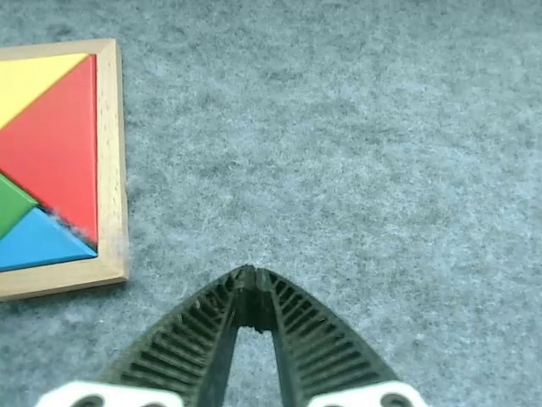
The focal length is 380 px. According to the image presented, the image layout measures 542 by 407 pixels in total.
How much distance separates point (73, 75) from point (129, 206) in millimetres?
69

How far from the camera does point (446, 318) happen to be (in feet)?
0.51

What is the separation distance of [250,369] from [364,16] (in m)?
0.20

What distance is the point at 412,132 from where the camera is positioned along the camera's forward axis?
7.51 inches

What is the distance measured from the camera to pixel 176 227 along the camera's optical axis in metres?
0.16

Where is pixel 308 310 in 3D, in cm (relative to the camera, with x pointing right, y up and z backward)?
(0.7, -2.8, -10.2)

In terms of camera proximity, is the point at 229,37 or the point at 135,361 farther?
the point at 229,37

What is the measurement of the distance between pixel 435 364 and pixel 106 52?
7.99 inches

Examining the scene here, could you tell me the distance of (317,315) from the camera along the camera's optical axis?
0.329 feet

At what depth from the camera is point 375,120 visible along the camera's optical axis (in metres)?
0.19

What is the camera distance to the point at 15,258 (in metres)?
0.15

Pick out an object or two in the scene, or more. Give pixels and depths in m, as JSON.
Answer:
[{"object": "square wooden tray", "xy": [108, 153], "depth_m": 0.167}]

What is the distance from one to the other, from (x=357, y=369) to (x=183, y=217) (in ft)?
0.35

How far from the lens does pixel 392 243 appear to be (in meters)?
0.17

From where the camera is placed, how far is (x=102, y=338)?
14.6 centimetres

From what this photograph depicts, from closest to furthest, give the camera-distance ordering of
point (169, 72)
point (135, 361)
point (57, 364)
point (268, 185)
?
1. point (135, 361)
2. point (57, 364)
3. point (268, 185)
4. point (169, 72)

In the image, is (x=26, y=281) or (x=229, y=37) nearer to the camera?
(x=26, y=281)

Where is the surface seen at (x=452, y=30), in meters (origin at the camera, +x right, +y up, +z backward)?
(0.098, 0.100, -0.220)
